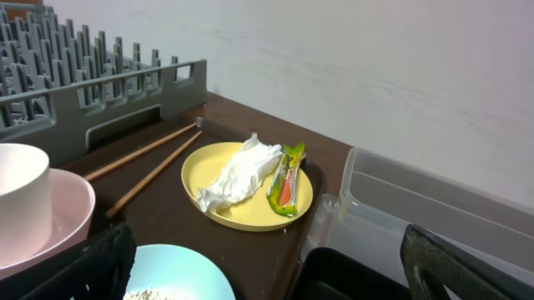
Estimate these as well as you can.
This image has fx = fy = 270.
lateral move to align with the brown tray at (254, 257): left 1 cm
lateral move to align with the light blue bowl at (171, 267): left 8 cm
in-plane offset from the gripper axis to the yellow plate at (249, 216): left 2 cm, down 15 cm
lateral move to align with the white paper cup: left 17 cm
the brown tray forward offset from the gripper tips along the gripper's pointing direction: 15 cm
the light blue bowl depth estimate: 23 cm
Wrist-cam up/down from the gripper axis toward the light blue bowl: down
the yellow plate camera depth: 34 cm
